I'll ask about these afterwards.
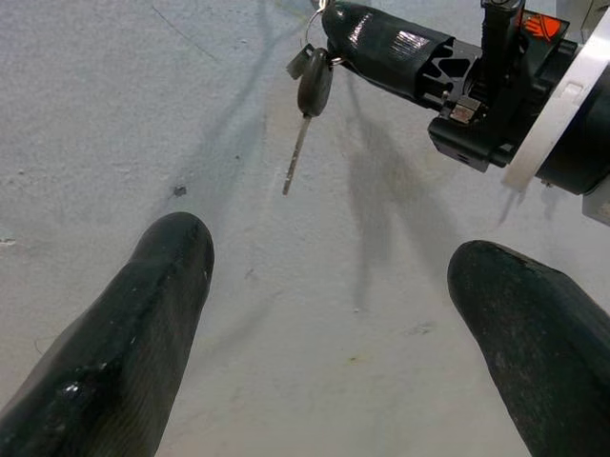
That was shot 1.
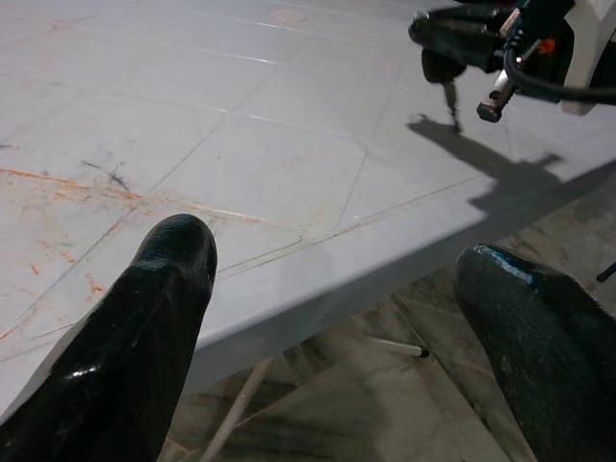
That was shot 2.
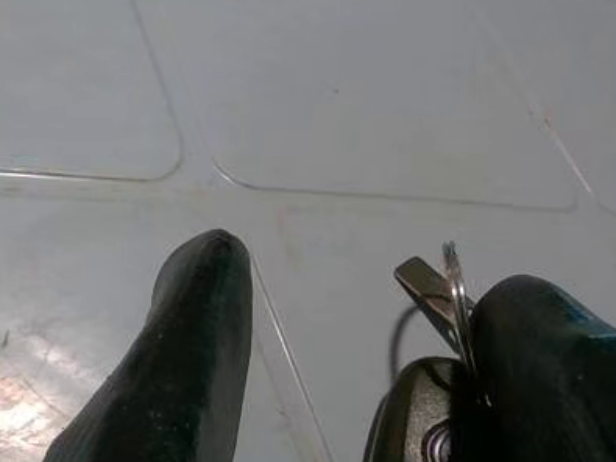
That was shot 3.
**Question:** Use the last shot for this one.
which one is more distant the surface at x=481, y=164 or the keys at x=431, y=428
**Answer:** the surface at x=481, y=164

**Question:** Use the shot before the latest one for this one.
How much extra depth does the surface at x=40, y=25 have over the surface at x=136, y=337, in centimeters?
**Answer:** 32.8 cm

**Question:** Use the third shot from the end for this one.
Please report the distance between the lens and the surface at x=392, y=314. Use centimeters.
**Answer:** 35.3 cm

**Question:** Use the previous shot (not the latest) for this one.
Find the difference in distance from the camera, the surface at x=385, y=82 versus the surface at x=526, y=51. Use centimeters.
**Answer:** 18.0 cm

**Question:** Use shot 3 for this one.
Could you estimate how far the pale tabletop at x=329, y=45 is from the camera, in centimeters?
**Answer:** 17.0 cm

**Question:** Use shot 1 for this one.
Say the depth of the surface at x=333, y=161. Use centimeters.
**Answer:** 26.7 cm

